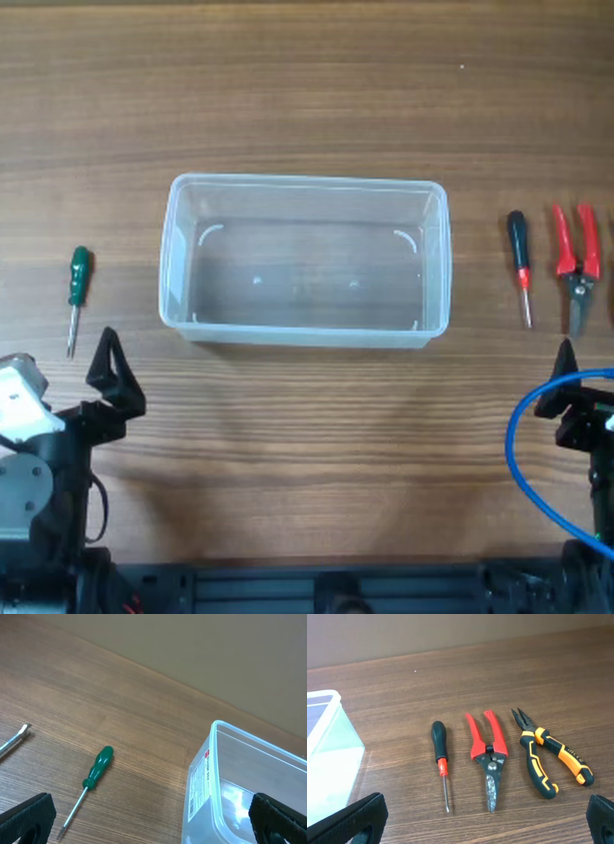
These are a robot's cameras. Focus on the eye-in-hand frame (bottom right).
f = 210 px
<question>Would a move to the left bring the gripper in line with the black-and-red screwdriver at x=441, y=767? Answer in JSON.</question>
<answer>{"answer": true}</answer>
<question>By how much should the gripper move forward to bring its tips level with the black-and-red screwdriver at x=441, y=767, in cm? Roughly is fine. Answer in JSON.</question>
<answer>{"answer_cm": 15}</answer>
